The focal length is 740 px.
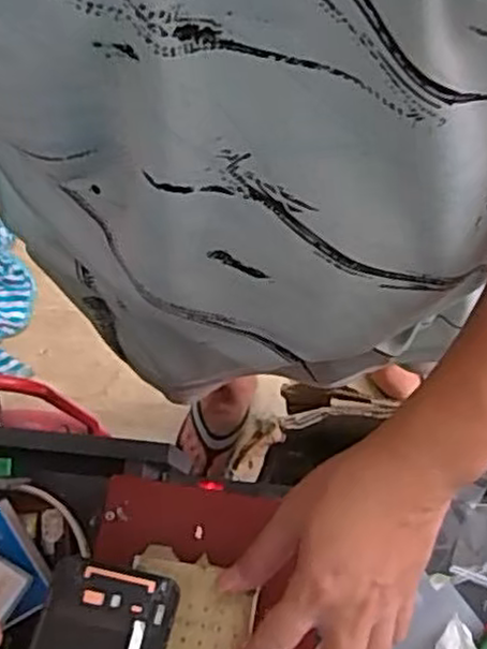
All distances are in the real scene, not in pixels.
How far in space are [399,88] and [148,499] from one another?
1.214 feet

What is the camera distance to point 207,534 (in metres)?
0.518

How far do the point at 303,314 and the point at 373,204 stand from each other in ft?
0.307

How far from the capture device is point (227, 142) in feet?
0.939

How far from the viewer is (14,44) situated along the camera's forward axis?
242 mm

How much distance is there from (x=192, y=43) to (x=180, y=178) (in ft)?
0.201

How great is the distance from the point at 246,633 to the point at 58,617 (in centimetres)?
11.2

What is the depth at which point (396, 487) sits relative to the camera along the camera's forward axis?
392mm

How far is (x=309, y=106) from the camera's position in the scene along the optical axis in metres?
0.271

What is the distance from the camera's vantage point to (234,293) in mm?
374

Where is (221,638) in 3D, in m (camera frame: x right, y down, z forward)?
(-0.012, 0.193, 0.449)

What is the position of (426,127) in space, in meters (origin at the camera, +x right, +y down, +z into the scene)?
(0.065, -0.069, 0.262)

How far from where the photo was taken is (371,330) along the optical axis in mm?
414

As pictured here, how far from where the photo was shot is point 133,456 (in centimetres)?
64.7

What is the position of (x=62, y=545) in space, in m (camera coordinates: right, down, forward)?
(-0.141, 0.177, 0.601)

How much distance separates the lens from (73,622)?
41.8 centimetres

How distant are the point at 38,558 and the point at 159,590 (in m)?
0.186
